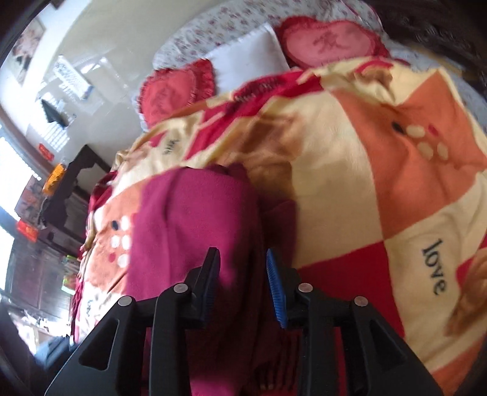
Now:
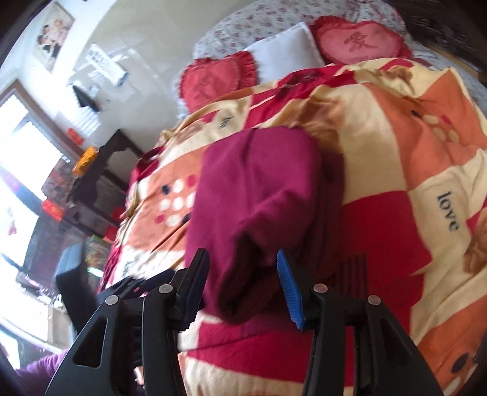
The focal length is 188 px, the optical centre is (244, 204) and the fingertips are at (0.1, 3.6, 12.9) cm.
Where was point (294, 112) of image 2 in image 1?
[240, 136]
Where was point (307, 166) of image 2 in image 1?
[232, 231]
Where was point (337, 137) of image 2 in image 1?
[289, 174]
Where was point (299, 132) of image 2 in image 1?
[227, 179]
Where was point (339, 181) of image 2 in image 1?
[289, 241]
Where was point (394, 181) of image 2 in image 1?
[368, 232]
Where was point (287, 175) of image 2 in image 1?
[210, 242]
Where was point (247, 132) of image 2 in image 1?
[173, 173]
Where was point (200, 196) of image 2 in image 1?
[133, 249]
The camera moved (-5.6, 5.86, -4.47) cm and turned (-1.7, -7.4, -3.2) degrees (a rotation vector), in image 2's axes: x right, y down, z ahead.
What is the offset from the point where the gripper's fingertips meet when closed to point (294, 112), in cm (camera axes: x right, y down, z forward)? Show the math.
Match in image 1: (240, 136)
Lens distortion: too large to triangulate
Estimated depth ~ 28.7 cm
Right of the camera ~ 8.6 cm
Down from the camera ~ -15.8 cm
Offset = (right, down, depth) - fingertips = (8.6, -15.8, 28.7) - (0.1, 3.6, 12.9) = (8.5, -19.4, 15.8) cm
Between the fingers? no
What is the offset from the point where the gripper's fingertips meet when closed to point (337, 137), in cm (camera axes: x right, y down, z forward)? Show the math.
Match in image 1: (289, 174)
Lens distortion: too large to triangulate
Estimated depth ~ 22.4 cm
Right of the camera ~ 12.8 cm
Down from the camera ~ -9.2 cm
Offset = (right, down, depth) - fingertips = (12.8, -9.2, 22.4) - (0.1, 3.6, 12.9) = (12.7, -12.8, 9.5) cm
Between the fingers? no
